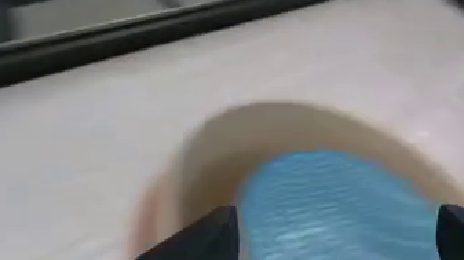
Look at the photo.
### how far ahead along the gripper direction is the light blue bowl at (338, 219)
Something like 72mm.

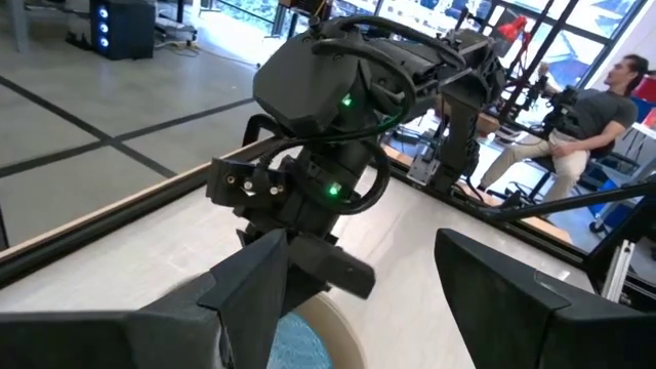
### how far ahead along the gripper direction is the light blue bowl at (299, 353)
Something like 104mm.

